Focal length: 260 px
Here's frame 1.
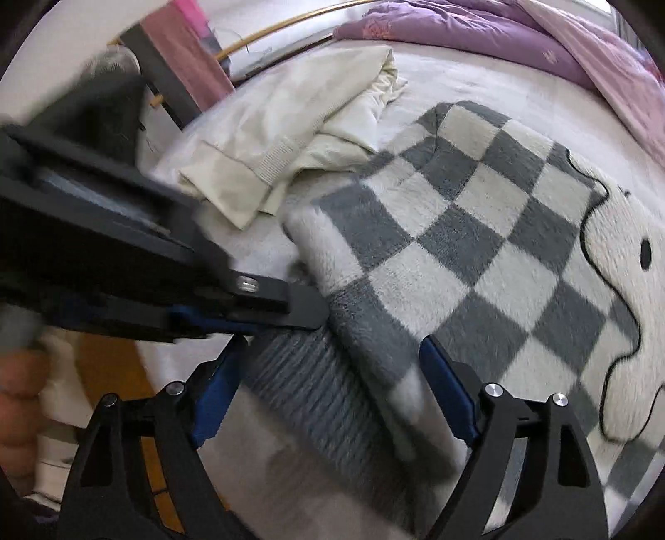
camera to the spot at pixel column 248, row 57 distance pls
The depth is 119.7 cm.

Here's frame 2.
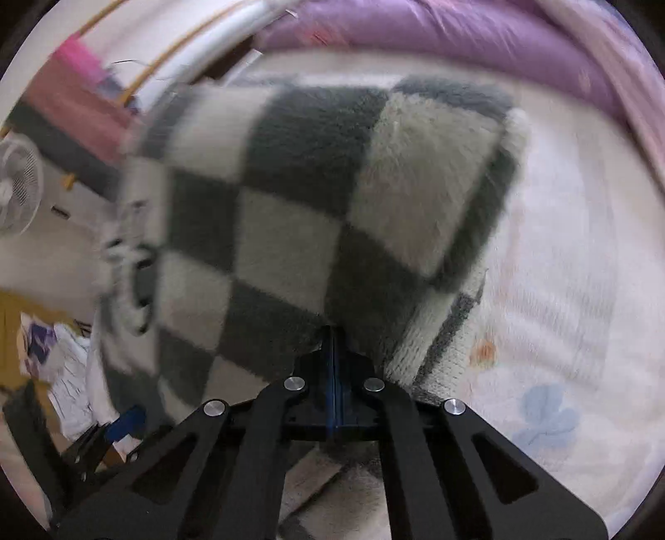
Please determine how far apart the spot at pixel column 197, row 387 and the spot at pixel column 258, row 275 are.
Estimated: 9.3 cm.

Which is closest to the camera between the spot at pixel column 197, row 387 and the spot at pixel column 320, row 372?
That would be the spot at pixel column 320, row 372.

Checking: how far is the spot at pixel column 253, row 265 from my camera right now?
I'd estimate 11.4 cm.

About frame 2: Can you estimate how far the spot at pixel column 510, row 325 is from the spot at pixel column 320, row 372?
That's roughly 18.5 cm.

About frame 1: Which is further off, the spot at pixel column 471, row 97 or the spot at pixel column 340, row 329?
That would be the spot at pixel column 471, row 97.

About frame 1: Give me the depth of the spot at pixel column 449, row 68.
Roughly 39.6 cm from the viewpoint.

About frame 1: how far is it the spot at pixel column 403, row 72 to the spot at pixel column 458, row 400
It's about 59.2 cm.

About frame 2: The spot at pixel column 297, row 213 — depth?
It's roughly 10.3 cm from the lens.

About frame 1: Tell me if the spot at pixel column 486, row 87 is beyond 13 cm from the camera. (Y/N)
Y

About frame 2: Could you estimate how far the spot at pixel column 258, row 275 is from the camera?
That's 11.4 cm.

